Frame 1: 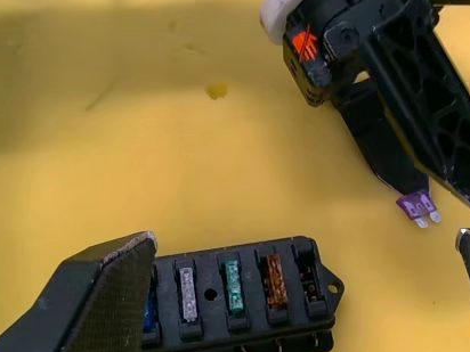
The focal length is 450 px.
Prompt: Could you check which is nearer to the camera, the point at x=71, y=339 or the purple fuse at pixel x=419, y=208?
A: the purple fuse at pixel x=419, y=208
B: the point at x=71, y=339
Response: B: the point at x=71, y=339

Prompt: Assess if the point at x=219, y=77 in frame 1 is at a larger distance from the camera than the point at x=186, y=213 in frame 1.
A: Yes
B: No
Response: A: Yes

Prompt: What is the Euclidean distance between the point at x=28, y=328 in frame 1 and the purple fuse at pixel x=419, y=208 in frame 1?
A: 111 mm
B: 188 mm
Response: B: 188 mm

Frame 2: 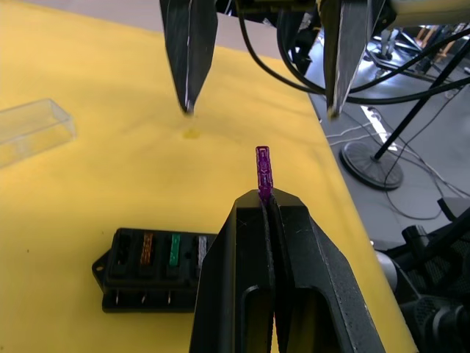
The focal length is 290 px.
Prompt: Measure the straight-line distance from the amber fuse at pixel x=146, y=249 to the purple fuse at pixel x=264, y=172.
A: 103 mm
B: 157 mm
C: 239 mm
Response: A: 103 mm

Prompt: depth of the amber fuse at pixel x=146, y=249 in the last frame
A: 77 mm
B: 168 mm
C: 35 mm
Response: B: 168 mm

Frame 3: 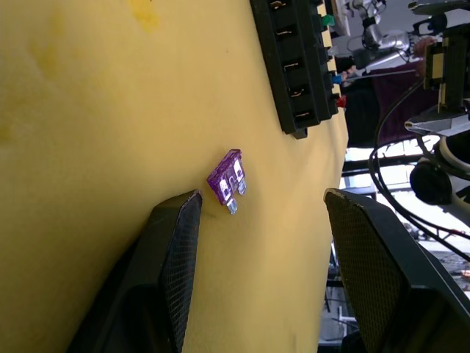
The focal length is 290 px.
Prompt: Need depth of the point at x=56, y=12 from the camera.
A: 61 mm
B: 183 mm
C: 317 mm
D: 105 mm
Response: A: 61 mm

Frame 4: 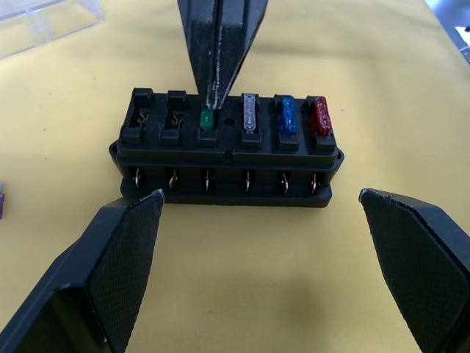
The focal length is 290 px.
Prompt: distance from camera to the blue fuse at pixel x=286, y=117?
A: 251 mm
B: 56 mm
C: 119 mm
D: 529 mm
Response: C: 119 mm

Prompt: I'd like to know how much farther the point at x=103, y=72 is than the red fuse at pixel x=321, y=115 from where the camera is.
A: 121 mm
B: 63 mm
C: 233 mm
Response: B: 63 mm

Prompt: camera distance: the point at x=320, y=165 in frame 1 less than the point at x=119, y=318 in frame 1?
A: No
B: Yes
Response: A: No

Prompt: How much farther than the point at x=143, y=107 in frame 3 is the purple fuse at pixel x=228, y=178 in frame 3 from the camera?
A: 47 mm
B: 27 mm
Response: B: 27 mm

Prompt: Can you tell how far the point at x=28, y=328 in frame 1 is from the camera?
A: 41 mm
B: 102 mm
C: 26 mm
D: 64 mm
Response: D: 64 mm

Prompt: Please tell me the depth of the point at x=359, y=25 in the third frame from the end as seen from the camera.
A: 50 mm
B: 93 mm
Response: B: 93 mm

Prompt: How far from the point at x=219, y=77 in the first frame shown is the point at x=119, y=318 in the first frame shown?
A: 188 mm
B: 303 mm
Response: A: 188 mm

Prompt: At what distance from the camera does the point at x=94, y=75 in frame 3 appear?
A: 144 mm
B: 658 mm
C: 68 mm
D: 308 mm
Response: C: 68 mm

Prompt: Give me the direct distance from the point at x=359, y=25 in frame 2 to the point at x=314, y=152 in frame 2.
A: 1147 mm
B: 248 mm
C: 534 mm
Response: B: 248 mm

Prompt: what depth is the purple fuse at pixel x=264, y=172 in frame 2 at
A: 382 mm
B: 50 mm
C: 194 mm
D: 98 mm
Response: D: 98 mm

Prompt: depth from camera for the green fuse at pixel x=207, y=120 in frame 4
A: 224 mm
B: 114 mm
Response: B: 114 mm

